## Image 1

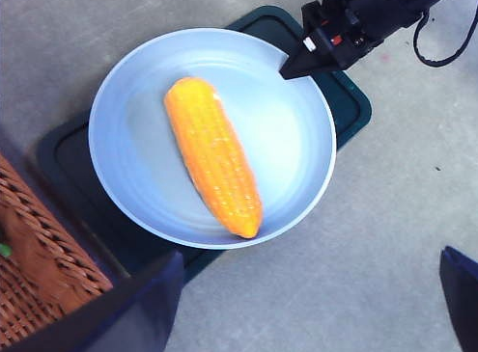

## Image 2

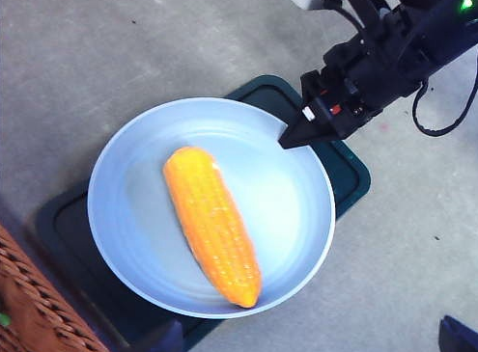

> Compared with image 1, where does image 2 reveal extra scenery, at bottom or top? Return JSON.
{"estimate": "top"}
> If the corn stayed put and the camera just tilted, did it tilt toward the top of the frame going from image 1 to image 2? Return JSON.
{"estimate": "yes"}
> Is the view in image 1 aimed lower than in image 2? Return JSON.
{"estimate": "yes"}
